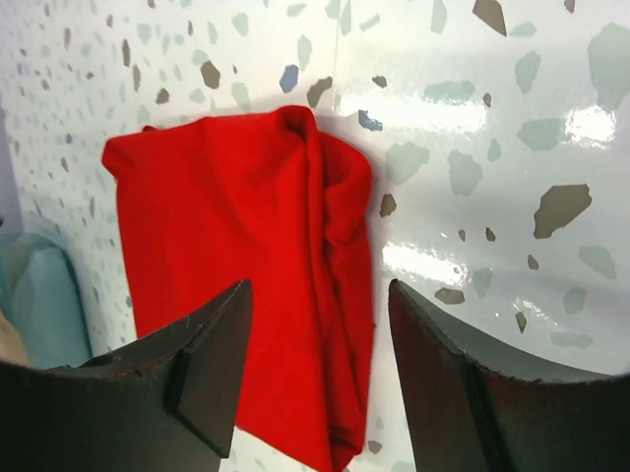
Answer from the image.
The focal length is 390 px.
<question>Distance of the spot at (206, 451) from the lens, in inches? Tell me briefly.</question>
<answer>The distance from the camera to the spot at (206, 451) is 3.6 in.</answer>
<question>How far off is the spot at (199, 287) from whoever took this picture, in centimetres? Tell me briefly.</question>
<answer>The camera is separated from the spot at (199, 287) by 29.4 cm.</answer>
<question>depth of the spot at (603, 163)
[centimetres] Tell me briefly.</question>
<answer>The spot at (603, 163) sits 13.4 cm from the camera.</answer>
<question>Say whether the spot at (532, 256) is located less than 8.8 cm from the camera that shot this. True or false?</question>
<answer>false</answer>
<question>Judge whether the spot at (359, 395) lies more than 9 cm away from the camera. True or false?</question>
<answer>true</answer>
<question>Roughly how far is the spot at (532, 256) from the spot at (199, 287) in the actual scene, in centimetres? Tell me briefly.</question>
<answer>A string stretched from the spot at (532, 256) to the spot at (199, 287) would measure 22.8 cm.</answer>
